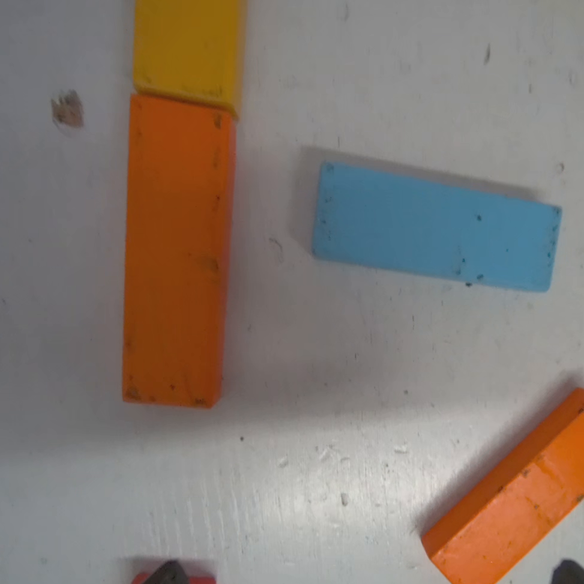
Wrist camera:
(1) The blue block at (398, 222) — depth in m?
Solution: ~0.137 m
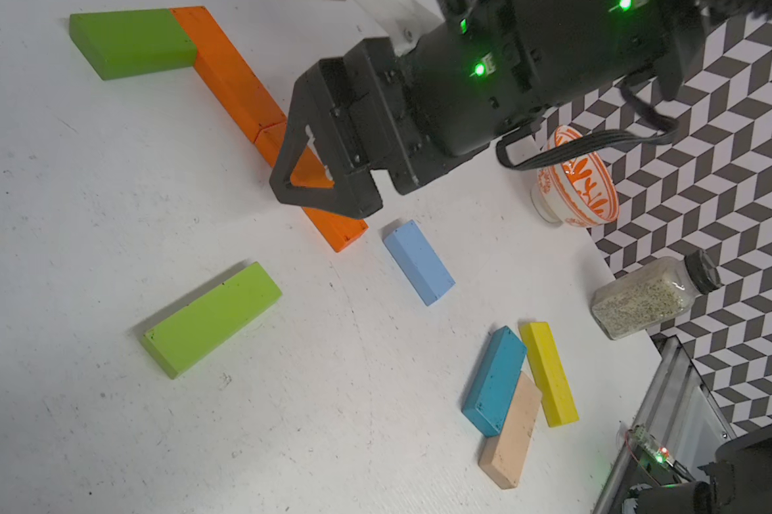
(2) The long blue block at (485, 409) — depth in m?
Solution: ~0.329 m
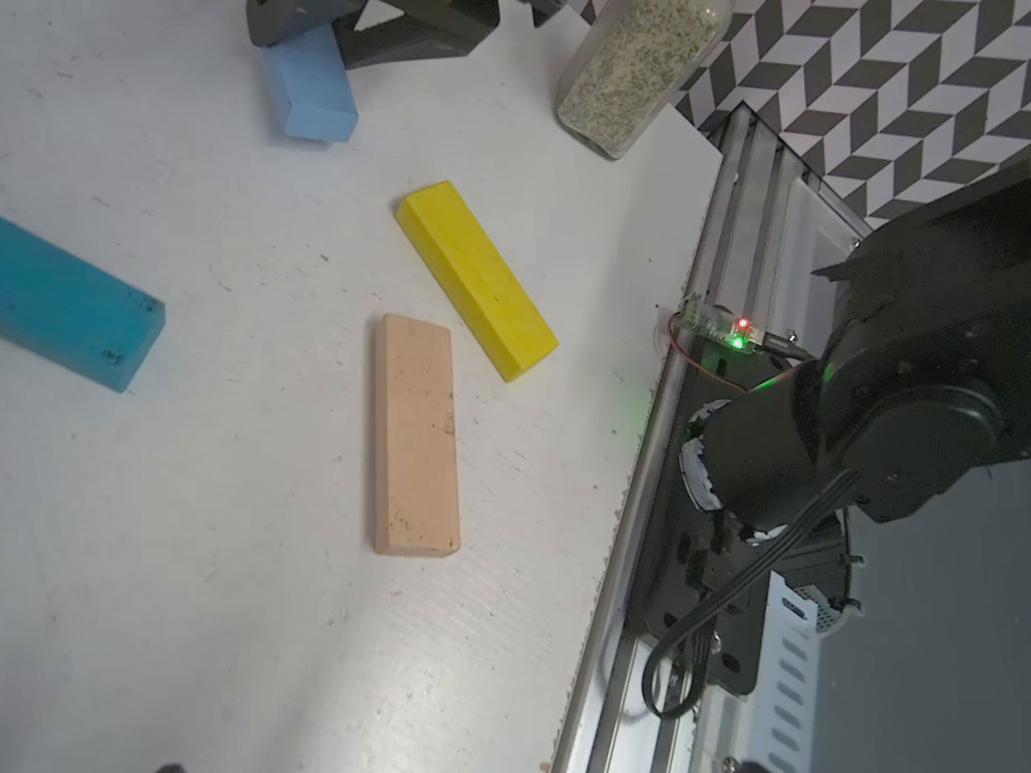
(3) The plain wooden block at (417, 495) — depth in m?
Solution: ~0.210 m
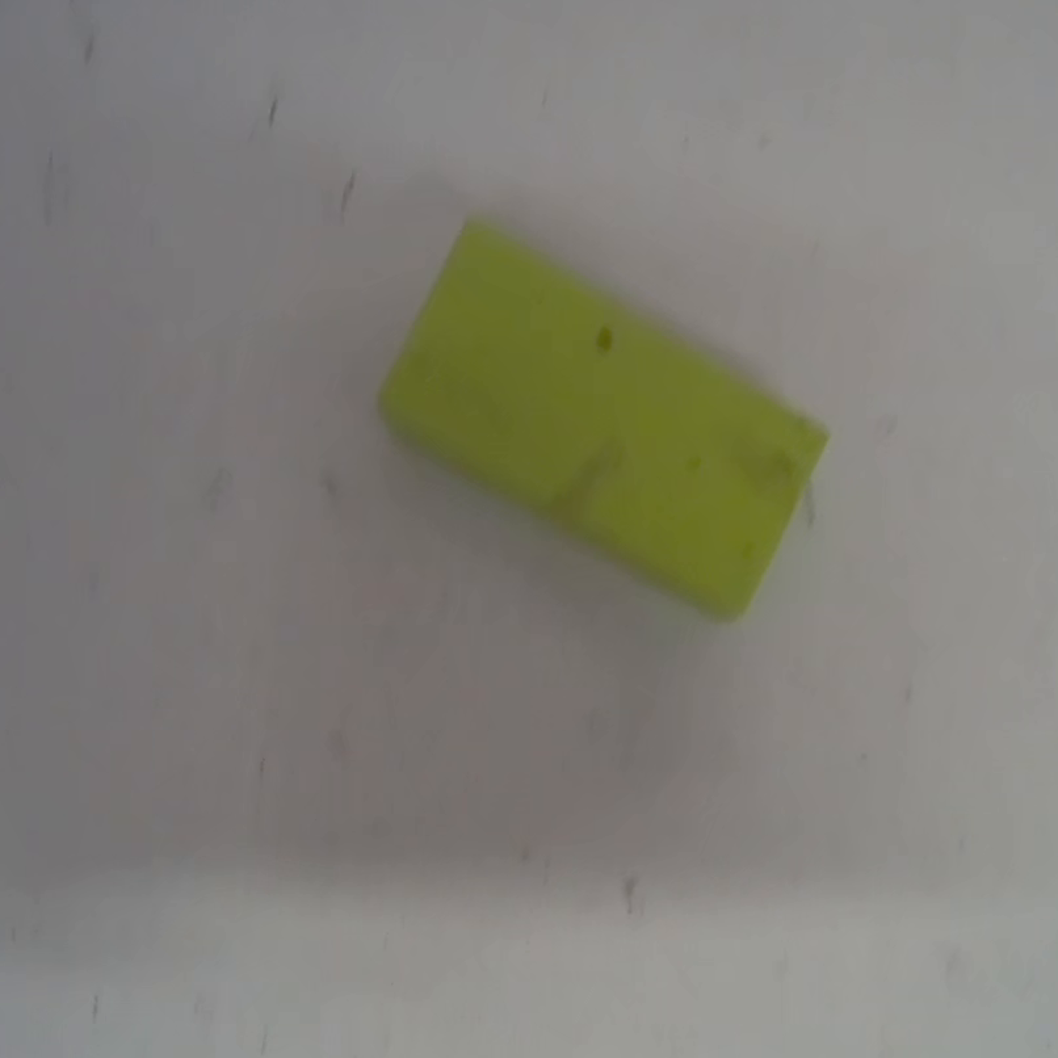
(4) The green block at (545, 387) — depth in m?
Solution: ~0.126 m
